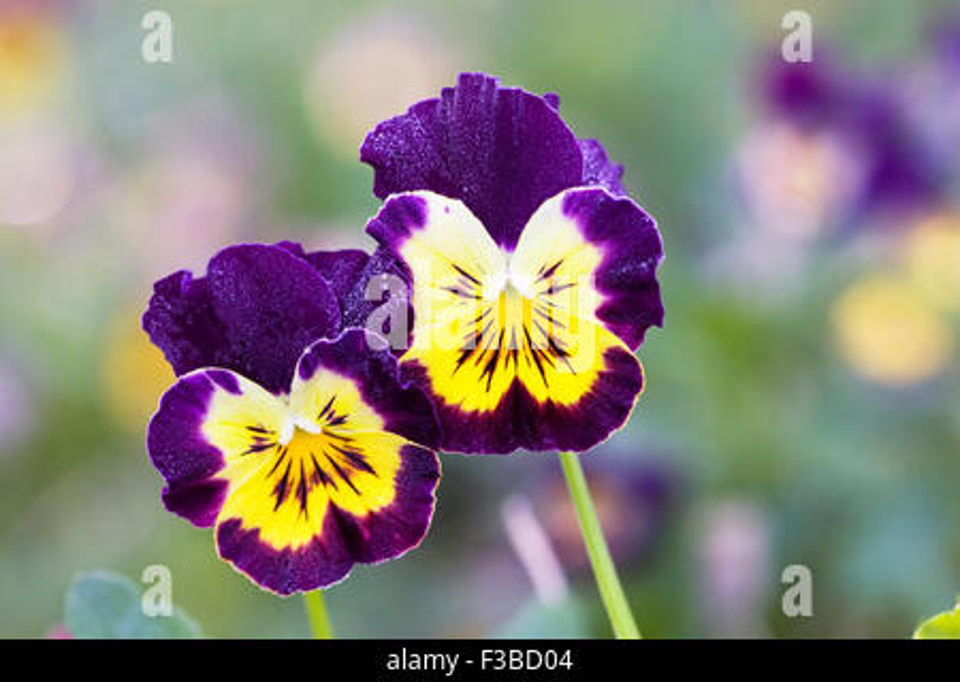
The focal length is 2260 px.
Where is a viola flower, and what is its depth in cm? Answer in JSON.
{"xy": [515, 267], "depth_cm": 26.4}
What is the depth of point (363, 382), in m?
0.261
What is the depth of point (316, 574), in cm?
26.5
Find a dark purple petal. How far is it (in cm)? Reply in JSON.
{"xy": [542, 416], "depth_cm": 26.4}
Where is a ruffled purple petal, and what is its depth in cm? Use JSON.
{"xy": [478, 152], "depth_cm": 26.7}
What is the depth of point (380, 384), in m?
0.261
